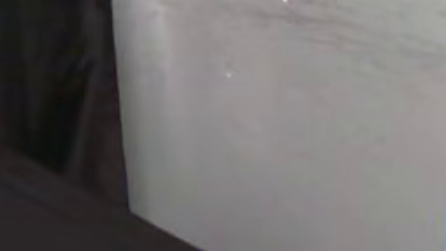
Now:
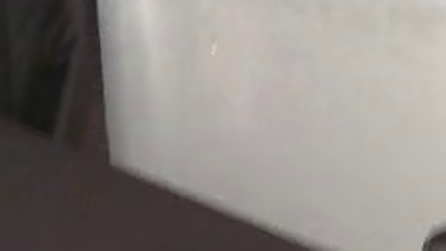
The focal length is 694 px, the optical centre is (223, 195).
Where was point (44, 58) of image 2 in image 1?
[61, 86]
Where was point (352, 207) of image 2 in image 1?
[362, 238]
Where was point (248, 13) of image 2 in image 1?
[260, 42]
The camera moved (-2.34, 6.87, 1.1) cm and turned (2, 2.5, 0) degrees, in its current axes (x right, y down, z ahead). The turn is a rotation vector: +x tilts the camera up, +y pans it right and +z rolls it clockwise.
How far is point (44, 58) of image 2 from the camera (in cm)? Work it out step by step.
Match in image 1: (61, 86)
Lens distortion: small
Without the rotation = (61, 86) rotated by (-2, -2.5, 0) degrees = (30, 110)
Shift in y = 110 - 58 = 52 px
Pixels from centre = 110 - 195 = -85 px
Depth = (focal length * move down - pixels from centre * move ahead) / shift = (694 * 6.87 - (-85) * 1.1) / 52 = (4767.78 - (-93.5)) / 52 = 4861.28 / 52 = 93.5 cm
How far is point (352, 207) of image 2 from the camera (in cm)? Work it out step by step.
Match in image 1: (362, 238)
Lens distortion: small
Without the rotation = (362, 238) rotated by (-2, -2.5, 0) degrees = (331, 262)
Shift in y = 262 - 207 = 55 px
Pixels from centre = 262 - 195 = 67 px
Depth = (focal length * move down - pixels from centre * move ahead) / shift = (694 * 6.87 - 67 * 1.1) / 55 = (4767.78 - 73.7) / 55 = 4694.08 / 55 = 85.3 cm
